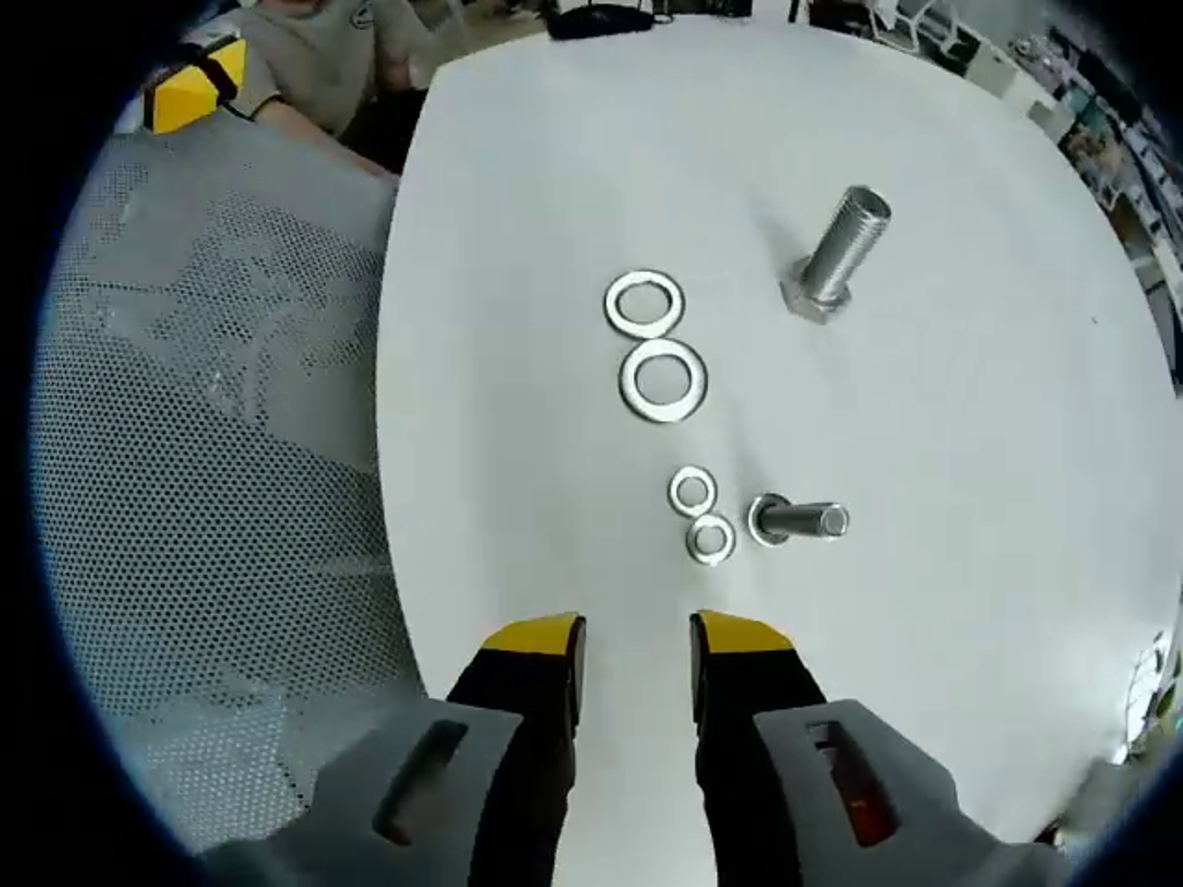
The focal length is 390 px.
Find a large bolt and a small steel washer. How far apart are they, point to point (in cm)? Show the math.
Large bolt: at (816, 287), depth ≈ 14.1 cm
Small steel washer: at (692, 472), depth ≈ 14.8 cm
Difference across the image ≈ 9.5 cm
Depth difference = 14.8 - 14.1 = 0.7 cm
Total distance = √(difference across the image² + depth difference²) = √(9.5² + 0.7²) = 9.5 cm
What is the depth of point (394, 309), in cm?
17.7
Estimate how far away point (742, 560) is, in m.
0.141
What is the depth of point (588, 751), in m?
0.128
